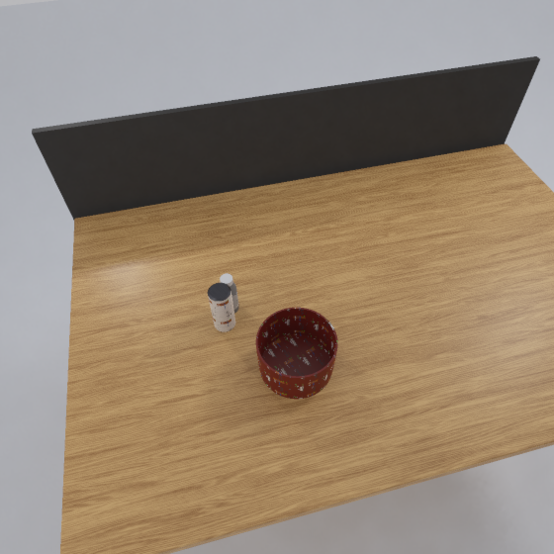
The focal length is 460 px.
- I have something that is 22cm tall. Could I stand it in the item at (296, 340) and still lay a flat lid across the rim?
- nope
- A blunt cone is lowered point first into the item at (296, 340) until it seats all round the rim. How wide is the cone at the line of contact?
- 17cm
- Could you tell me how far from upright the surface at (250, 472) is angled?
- 90 deg
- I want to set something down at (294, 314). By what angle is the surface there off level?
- 88 deg
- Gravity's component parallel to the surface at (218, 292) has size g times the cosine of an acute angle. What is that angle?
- 90 deg
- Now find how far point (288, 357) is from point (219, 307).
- 20cm
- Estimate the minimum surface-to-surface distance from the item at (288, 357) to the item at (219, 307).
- 9cm
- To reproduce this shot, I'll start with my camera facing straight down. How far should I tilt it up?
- 39 deg
